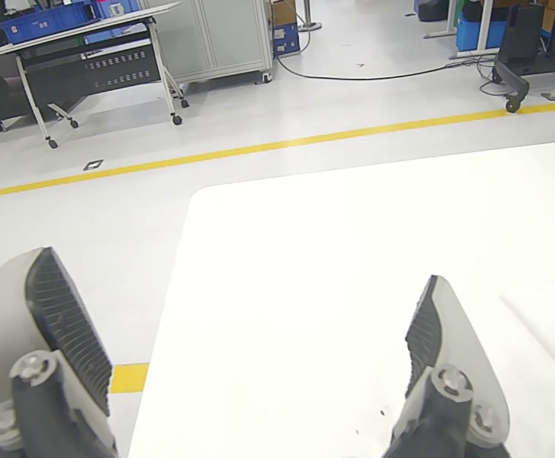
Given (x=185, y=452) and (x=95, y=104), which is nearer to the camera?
(x=185, y=452)

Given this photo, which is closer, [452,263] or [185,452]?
[185,452]

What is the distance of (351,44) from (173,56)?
1.67 metres

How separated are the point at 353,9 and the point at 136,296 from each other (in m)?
4.74

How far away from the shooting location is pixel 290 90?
9.081ft

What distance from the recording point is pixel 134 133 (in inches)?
100.52

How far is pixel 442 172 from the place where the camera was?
0.49 meters

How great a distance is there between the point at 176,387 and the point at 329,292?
6.93 inches

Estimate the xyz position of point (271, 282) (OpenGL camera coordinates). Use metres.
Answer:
(-0.006, -0.058, -0.384)

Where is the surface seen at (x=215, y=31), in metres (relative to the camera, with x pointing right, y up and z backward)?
(-0.486, 1.540, -2.865)

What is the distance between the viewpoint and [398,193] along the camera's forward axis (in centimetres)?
47.0

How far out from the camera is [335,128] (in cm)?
218.8

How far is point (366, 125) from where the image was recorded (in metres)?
2.16

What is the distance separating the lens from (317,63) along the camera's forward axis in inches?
126.35

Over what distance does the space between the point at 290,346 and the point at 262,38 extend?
120.33 inches

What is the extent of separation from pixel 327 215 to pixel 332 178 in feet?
0.27

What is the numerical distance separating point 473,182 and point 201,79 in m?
2.98

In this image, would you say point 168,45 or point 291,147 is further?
point 168,45

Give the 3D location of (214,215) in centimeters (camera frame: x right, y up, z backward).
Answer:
(-8.5, 1.8, -48.5)

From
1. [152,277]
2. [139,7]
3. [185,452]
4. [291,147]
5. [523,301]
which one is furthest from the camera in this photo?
[139,7]

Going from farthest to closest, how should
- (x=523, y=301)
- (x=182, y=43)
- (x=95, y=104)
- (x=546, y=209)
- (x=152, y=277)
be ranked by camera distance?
1. (x=95, y=104)
2. (x=182, y=43)
3. (x=152, y=277)
4. (x=546, y=209)
5. (x=523, y=301)

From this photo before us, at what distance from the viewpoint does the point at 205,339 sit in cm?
33.9

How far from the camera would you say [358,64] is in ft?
9.88
